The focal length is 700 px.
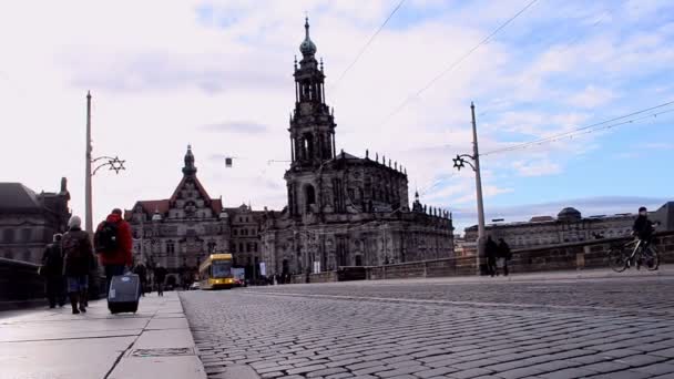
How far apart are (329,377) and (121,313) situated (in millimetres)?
7814

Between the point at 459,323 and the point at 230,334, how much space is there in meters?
2.73

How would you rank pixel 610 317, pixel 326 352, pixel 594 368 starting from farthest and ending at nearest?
pixel 610 317 > pixel 326 352 > pixel 594 368

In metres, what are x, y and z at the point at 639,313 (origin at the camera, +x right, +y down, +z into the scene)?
(3.13, 1.28, 7.27)

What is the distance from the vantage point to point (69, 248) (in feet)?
37.0

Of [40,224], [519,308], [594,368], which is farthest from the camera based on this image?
[40,224]

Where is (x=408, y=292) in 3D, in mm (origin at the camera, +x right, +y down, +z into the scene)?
(1807, 2592, 17719)

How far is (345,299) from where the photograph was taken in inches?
610

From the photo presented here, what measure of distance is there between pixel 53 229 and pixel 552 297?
254 ft

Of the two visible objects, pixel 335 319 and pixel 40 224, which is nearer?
pixel 335 319

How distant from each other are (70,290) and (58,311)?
1639mm

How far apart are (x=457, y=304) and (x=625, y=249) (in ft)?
35.9

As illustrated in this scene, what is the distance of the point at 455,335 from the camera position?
6457 mm

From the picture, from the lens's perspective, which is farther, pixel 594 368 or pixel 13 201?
pixel 13 201

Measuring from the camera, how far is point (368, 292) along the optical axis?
792 inches

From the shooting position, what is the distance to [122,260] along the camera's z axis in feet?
37.8

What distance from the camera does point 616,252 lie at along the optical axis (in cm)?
1992

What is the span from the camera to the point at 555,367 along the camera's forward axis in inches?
174

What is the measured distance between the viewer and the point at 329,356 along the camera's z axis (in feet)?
18.5

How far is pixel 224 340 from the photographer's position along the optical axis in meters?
7.57

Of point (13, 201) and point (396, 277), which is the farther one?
point (13, 201)

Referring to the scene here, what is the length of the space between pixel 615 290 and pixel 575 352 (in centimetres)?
708

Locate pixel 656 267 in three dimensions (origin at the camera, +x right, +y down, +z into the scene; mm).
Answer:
(8470, 2070, 18562)
